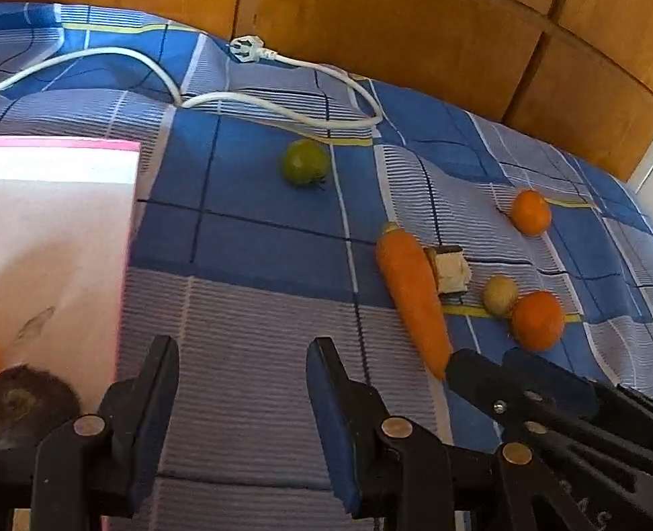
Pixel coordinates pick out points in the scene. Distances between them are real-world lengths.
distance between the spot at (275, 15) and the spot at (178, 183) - 27 centimetres.
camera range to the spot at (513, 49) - 46 centimetres.
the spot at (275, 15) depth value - 40 centimetres.
